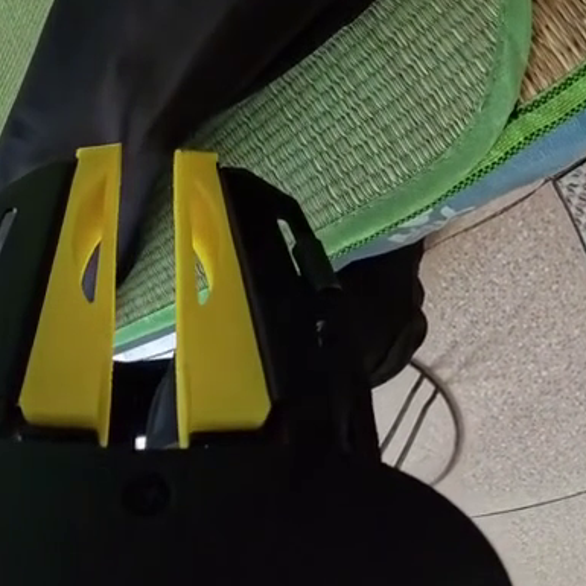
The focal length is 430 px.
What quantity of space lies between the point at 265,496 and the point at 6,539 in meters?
0.033

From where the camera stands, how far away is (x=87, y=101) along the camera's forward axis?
0.260m

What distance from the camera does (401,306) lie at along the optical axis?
1.320ft

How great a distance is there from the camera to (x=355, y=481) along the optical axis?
0.201 ft

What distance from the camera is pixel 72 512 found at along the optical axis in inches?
1.86

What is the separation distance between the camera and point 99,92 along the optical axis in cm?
25.1

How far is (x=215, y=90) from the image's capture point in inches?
8.40

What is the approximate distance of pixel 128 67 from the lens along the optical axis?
0.232 meters

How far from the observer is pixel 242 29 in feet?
0.615

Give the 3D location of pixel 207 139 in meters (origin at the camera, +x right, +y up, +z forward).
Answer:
(-0.047, 0.088, 0.233)

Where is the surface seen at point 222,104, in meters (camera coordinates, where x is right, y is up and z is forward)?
(-0.036, 0.103, 0.218)

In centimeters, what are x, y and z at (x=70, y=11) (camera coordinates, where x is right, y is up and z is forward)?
(-14.6, 19.2, 22.0)

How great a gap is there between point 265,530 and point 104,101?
0.942 ft

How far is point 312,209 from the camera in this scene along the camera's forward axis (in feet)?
0.719
